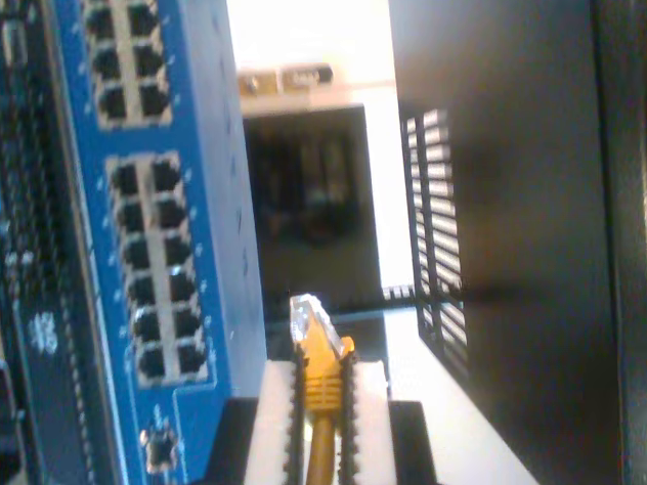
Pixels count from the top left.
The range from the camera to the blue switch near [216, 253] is 23.7 cm.
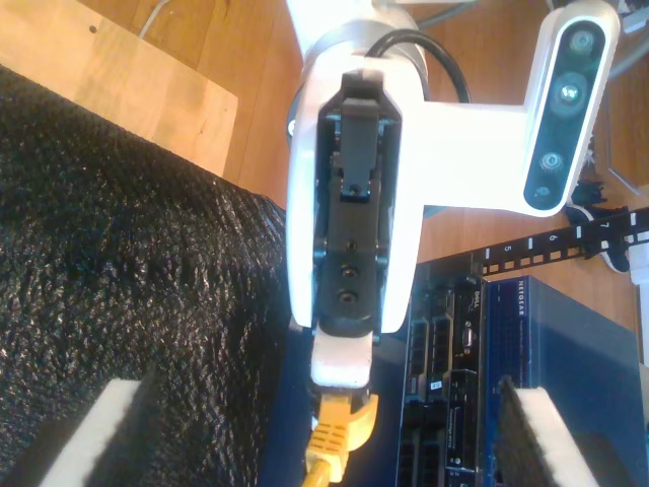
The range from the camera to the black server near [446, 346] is 56.7 cm.
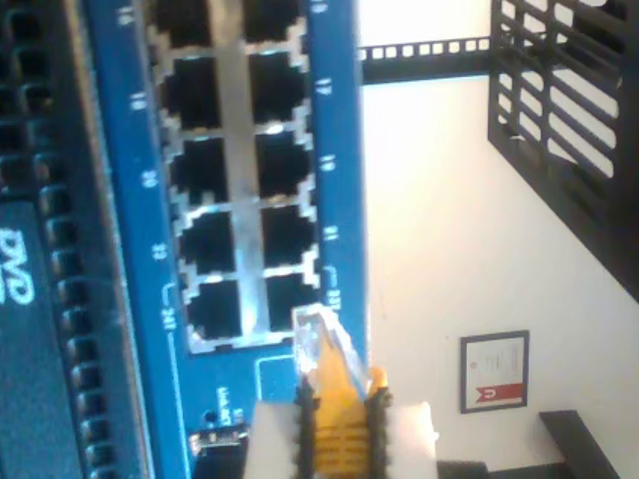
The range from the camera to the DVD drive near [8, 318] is 15.7 cm.
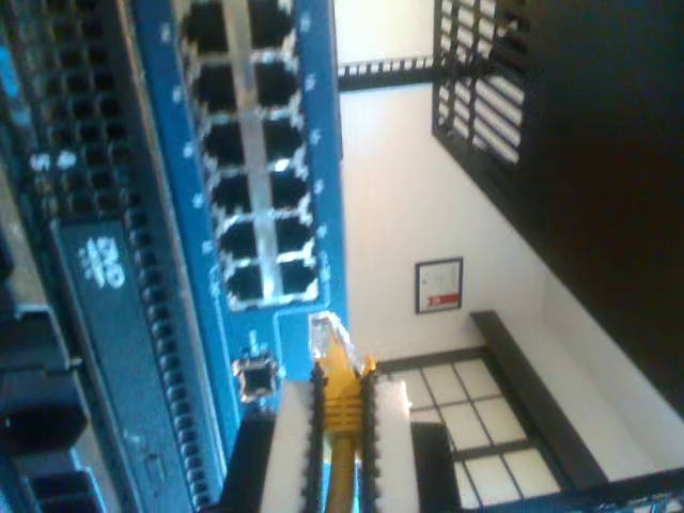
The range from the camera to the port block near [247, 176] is 16.9 cm.
